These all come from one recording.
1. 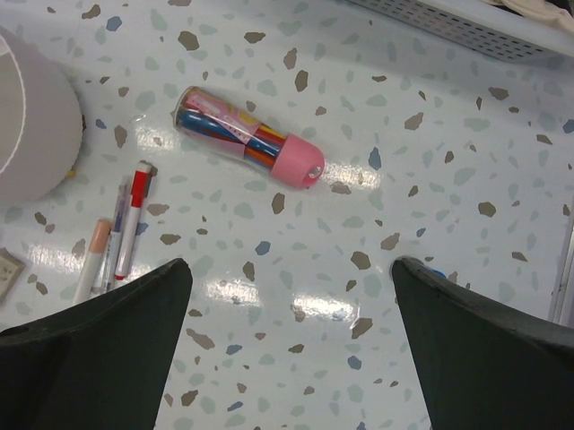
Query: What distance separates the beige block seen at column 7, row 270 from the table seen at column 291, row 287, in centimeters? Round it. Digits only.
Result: 26
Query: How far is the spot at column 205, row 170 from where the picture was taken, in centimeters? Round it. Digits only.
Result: 34
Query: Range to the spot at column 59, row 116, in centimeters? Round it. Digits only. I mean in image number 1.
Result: 27
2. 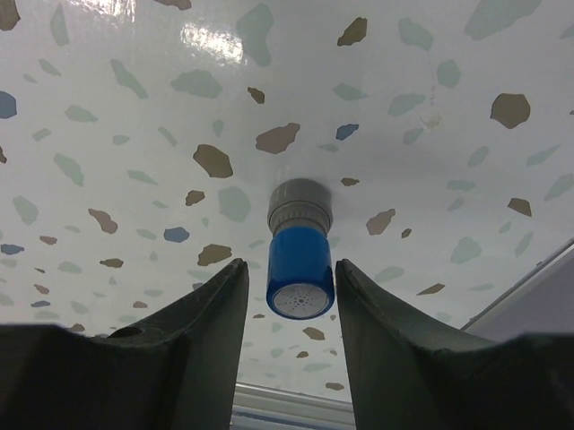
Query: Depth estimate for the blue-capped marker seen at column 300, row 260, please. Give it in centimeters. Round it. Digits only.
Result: 13
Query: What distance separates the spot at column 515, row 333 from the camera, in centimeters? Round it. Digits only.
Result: 3
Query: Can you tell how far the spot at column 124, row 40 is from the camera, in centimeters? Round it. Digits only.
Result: 14
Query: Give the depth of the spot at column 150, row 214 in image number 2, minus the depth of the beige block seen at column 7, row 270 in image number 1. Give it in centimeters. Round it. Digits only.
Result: -13
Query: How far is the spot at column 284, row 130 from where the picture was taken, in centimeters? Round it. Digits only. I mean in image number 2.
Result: 16
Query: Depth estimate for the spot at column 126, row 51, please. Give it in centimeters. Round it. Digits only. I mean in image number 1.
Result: 33
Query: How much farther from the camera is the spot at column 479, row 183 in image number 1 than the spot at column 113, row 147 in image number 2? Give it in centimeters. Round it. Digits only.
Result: 18
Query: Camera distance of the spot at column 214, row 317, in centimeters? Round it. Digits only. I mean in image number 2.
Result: 9
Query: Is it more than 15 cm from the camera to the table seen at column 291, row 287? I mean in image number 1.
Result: Yes.
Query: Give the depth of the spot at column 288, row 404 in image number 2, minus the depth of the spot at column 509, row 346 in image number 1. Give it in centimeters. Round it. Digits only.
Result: 28
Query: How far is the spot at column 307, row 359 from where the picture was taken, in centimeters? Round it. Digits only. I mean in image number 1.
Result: 35
